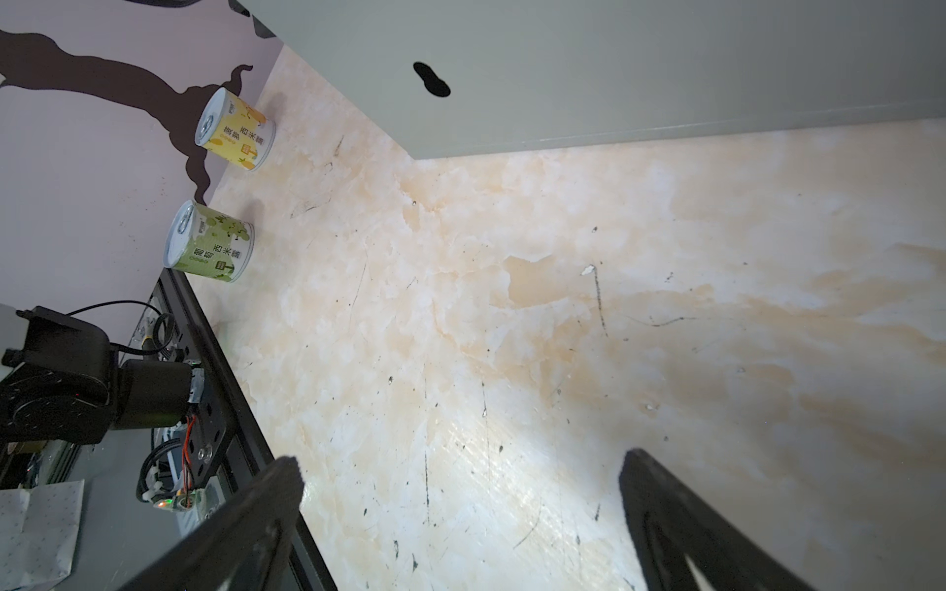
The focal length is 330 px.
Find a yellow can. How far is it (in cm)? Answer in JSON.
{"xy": [234, 130], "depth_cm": 40.9}
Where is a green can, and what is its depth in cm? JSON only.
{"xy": [208, 247], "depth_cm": 36.4}
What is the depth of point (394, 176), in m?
0.281
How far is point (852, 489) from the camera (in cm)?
10.8
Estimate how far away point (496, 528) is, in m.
0.166
